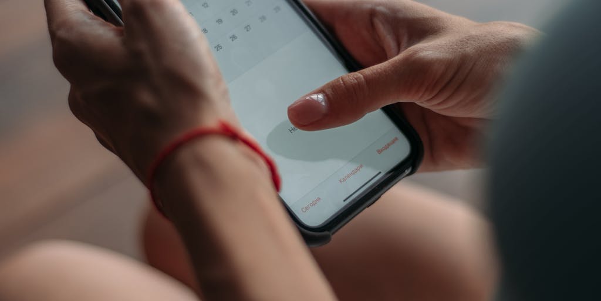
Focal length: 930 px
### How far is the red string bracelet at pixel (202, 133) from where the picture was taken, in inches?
17.2 inches.

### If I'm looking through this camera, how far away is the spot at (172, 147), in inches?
17.3 inches.

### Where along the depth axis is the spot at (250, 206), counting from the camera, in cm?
43.1 centimetres.

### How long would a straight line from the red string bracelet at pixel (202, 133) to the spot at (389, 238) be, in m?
0.231 metres.

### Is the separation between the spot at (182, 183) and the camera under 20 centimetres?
No.

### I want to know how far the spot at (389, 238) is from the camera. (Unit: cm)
63.1 centimetres.

